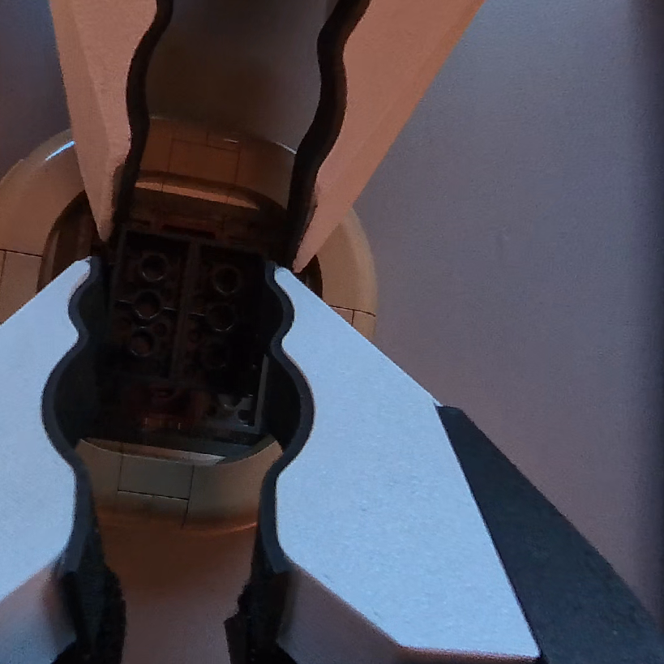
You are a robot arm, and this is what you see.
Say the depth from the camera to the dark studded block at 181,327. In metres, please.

That's 0.13 metres.

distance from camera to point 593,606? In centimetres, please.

The depth is 7 centimetres.

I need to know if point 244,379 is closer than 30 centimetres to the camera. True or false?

true

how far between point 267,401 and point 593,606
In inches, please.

roughly 2 inches

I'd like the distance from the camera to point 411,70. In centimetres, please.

It's about 13 centimetres away.

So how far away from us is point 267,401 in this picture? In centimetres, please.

I'd say 11 centimetres.

